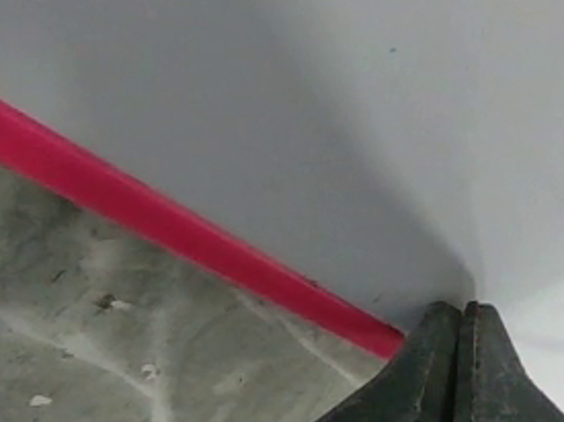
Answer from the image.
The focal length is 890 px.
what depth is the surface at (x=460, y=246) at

5.6 in.

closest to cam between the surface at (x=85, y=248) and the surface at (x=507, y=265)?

The surface at (x=85, y=248).

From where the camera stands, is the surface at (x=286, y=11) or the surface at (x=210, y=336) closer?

The surface at (x=286, y=11).

